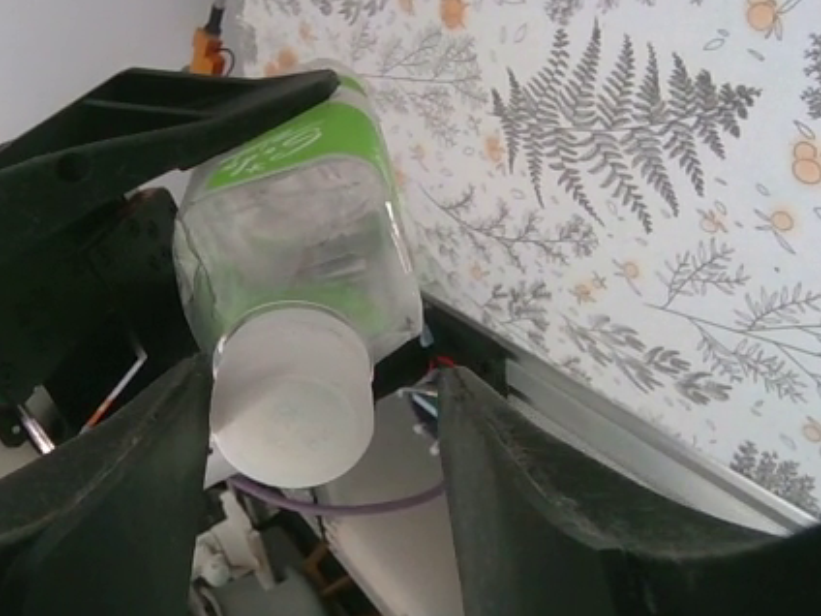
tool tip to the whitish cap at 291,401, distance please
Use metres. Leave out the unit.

0.011

